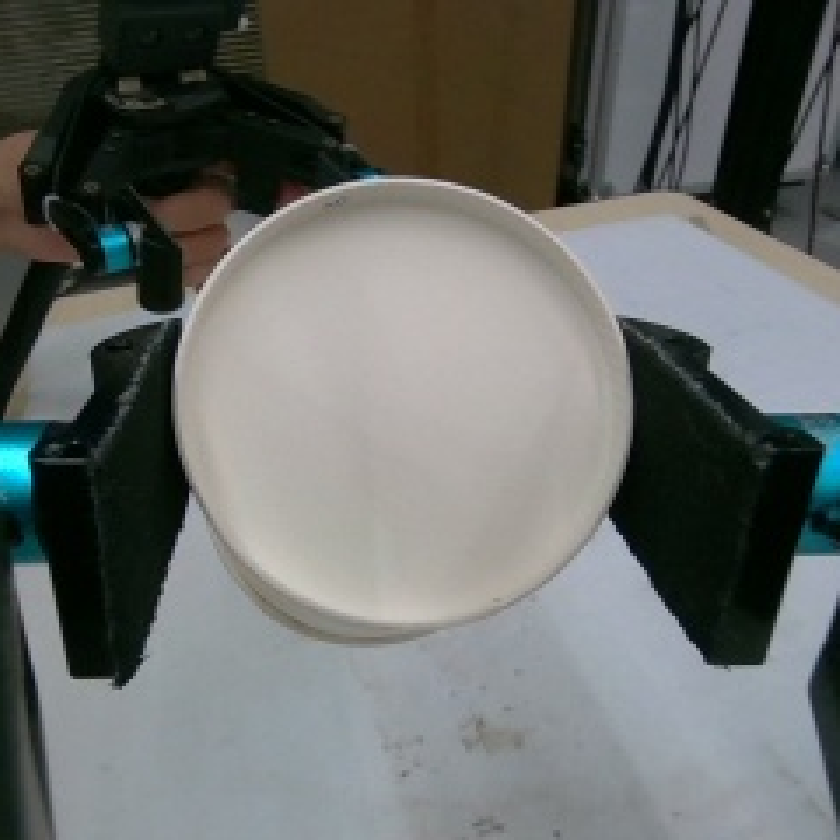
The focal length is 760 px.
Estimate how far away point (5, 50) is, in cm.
225.8
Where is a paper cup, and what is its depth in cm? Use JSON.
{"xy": [400, 400], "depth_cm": 9.8}
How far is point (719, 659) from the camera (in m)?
0.083
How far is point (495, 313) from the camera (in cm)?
10.1
